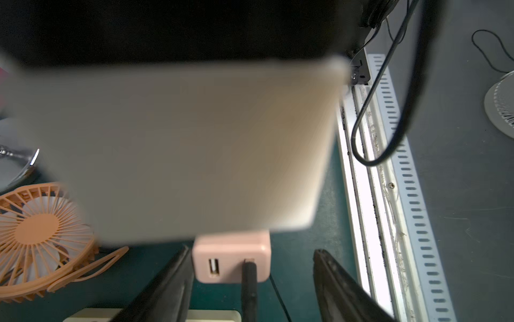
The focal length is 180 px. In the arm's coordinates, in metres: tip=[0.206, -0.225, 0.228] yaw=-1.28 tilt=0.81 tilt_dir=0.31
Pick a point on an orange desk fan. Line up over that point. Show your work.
Orange desk fan: at (49, 248)
Spot straight below the gripper: (254, 258)
Error right in the image ≈ -0.258 m
Error up in the image ≈ -0.010 m, after correcting for the viewing angle (in raw pixels, the point is above the landing spot)
Image right, in the arm's axes = (cos(yaw), sin(yaw)) = (cos(-1.28), sin(-1.28)) = (0.287, -0.958)
Image up, in the arm's axes = (-sin(yaw), cos(yaw)) = (0.958, 0.287)
Move = error right · image right + error up · image up = -0.258 · (0.287, -0.958) + (-0.010) · (0.958, 0.287) = (-0.084, 0.244) m
New position = tip + move = (0.206, -0.225) + (-0.084, 0.244) = (0.122, 0.019) m
Distance to move = √((-0.084)² + 0.244²) = 0.258 m
Lined up already (within 0.02 m)? 0.258 ≥ 0.02, so no
